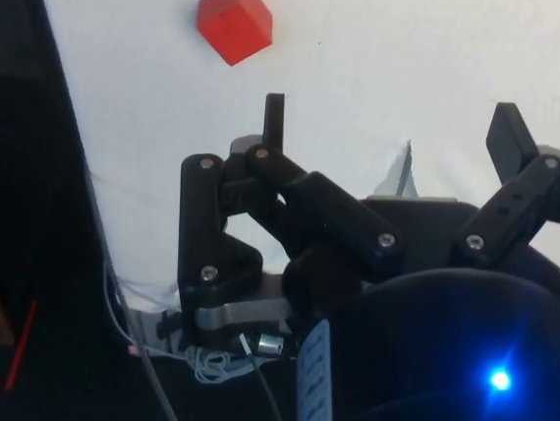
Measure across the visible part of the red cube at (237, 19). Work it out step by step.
True size ≈ 6.4 cm
Endpoints: (208, 41), (262, 2)
Size in the image = √((262 - 208)² + (41 - 2)²) = 67 px
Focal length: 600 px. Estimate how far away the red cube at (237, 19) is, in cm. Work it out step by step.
Distance = focal length · true size / size in the image = 600 · 6.4 / 67 = 57.3 cm
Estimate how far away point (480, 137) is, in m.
0.697
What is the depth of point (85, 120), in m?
0.660
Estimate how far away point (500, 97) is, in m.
0.659
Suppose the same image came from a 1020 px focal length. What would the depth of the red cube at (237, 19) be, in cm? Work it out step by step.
Distance = focal length · true size / size in the image = 1020 · 6.4 / 67 = 97.4 cm
